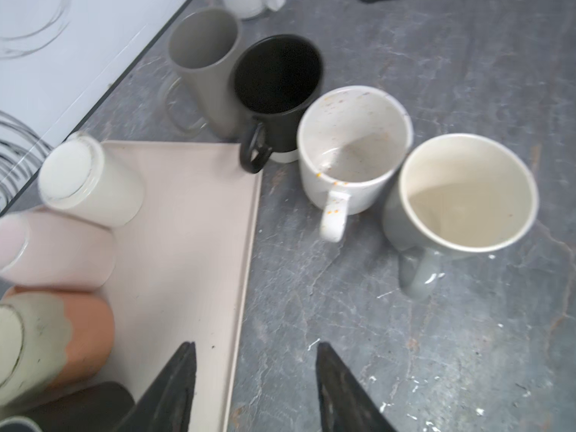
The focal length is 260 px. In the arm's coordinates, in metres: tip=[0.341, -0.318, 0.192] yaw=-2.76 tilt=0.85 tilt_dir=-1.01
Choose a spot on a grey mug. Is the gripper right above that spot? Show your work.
Grey mug: pixel (206, 46)
Going straight down, the gripper lands at: (288, 328)
Gap right in the picture ≈ -0.071 m
Gap up in the picture ≈ 0.280 m
Picture right, in the arm's axes = (cos(yaw), sin(yaw)) = (cos(-2.76), sin(-2.76)) = (-0.928, -0.372)
Picture up, in the arm's axes = (-sin(yaw), cos(yaw)) = (0.372, -0.928)
Move = gap right * picture right + gap up * picture up = -0.071 * (-0.928, -0.372) + 0.280 * (0.372, -0.928) = (0.170, -0.233) m
Goal = tip + move = (0.341, -0.318) + (0.170, -0.233) = (0.511, -0.551) m
Distance to move = sqrt(0.170^2 + (-0.233)^2) = 0.288 m
Lined up (within 0.02 m)? 0.288 >= 0.02, so no
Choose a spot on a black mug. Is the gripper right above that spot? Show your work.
Black mug: pixel (279, 68)
Going straight down, the gripper lands at: (288, 328)
Gap right in the picture ≈ 0.009 m (as if seen from straight overhead; perspective puts the point's pixel left of the landing spot)
Gap up in the picture ≈ 0.246 m
Picture right, in the arm's axes = (cos(yaw), sin(yaw)) = (cos(-2.76), sin(-2.76)) = (-0.928, -0.372)
Picture up, in the arm's axes = (-sin(yaw), cos(yaw)) = (0.372, -0.928)
Move = gap right * picture right + gap up * picture up = 0.009 * (-0.928, -0.372) + 0.246 * (0.372, -0.928) = (0.083, -0.232) m
Goal = tip + move = (0.341, -0.318) + (0.083, -0.232) = (0.424, -0.550) m
Distance to move = sqrt(0.083^2 + (-0.232)^2) = 0.246 m
Lined up (within 0.02 m)? 0.246 >= 0.02, so no
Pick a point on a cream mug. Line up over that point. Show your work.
Cream mug: pixel (461, 206)
Going straight down, the gripper lands at: (288, 328)
Gap right in the picture ≈ 0.162 m
Gap up in the picture ≈ 0.095 m
Picture right, in the arm's axes = (cos(yaw), sin(yaw)) = (cos(-2.76), sin(-2.76)) = (-0.928, -0.372)
Picture up, in the arm's axes = (-sin(yaw), cos(yaw)) = (0.372, -0.928)
Move = gap right * picture right + gap up * picture up = 0.162 * (-0.928, -0.372) + 0.095 * (0.372, -0.928) = (-0.115, -0.148) m
Goal = tip + move = (0.341, -0.318) + (-0.115, -0.148) = (0.226, -0.466) m
Distance to move = sqrt((-0.115)^2 + (-0.148)^2) = 0.187 m
Lined up before the move (within 0.02 m)? 0.187 >= 0.02, so no
